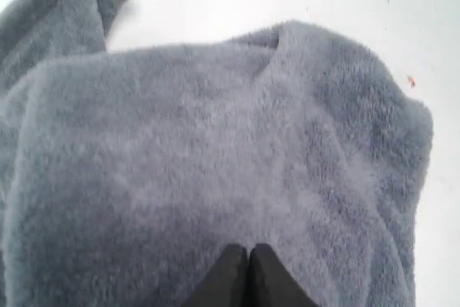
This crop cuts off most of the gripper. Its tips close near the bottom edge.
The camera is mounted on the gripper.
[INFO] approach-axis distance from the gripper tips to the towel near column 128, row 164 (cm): 5.9
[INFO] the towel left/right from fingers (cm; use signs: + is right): -4.8
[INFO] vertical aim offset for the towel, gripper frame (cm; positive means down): -2.2
